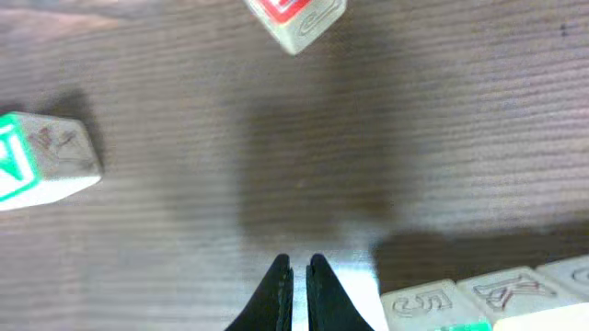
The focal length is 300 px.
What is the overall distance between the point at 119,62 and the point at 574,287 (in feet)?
0.64

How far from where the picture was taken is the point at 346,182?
12.3 cm

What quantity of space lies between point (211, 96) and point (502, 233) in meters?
0.13

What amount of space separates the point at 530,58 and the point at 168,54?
0.482 ft

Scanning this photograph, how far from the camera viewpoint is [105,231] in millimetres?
137

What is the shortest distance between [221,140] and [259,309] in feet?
0.27

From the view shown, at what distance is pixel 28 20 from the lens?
0.455ft

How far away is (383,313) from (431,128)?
7.4 cm

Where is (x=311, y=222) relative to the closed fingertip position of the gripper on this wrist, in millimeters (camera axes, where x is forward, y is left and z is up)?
(30, -7, 10)

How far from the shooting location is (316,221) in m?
0.12

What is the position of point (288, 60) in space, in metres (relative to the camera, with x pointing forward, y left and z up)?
(0.124, 0.003, 0.044)

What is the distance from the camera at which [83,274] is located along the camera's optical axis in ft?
0.46

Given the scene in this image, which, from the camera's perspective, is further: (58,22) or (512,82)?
(58,22)

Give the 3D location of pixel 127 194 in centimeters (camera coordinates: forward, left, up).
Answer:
(13.5, 7.7, -1.3)

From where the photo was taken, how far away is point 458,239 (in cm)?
11.9

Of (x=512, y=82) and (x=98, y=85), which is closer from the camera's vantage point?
(x=512, y=82)

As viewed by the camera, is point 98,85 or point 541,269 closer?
point 541,269

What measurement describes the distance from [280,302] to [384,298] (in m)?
0.07

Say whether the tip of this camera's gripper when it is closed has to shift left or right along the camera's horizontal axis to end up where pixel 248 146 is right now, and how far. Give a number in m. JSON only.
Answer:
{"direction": "left", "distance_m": 0.020}

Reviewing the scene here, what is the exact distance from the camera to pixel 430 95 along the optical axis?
11.8 centimetres

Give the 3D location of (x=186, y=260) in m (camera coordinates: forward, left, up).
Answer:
(0.133, 0.049, -0.042)

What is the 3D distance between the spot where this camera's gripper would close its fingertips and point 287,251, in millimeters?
32

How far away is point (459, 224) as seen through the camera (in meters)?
0.12

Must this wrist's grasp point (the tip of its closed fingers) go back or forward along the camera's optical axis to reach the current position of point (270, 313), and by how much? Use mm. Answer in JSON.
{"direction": "back", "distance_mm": 33}

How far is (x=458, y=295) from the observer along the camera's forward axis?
4.28 inches
